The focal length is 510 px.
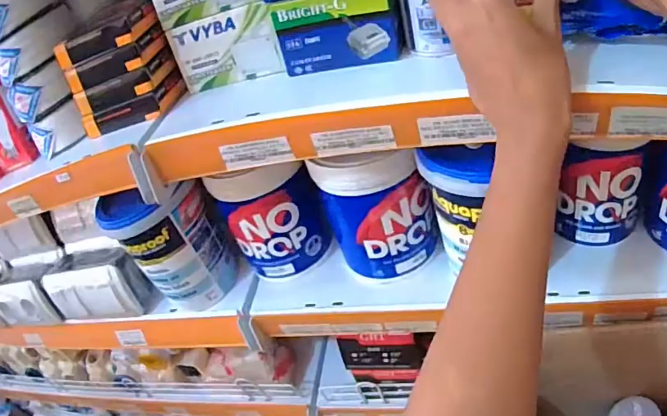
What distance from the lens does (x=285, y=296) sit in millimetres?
534

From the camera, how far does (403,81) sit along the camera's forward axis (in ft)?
1.20

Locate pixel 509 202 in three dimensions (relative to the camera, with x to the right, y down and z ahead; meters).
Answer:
(0.085, -0.004, 0.236)

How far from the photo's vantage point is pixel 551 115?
24.4 centimetres

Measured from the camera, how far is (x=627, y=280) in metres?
0.42

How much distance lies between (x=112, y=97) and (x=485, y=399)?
402 millimetres

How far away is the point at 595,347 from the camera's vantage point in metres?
0.40

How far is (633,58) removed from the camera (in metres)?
0.29

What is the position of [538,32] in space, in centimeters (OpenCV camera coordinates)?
(10.7, -10.4, 25.8)

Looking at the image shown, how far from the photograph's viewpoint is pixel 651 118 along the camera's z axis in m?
0.28

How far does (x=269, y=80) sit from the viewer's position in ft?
1.35

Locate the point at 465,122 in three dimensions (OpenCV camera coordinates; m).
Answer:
(0.085, -0.058, 0.326)

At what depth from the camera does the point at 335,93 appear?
373 millimetres
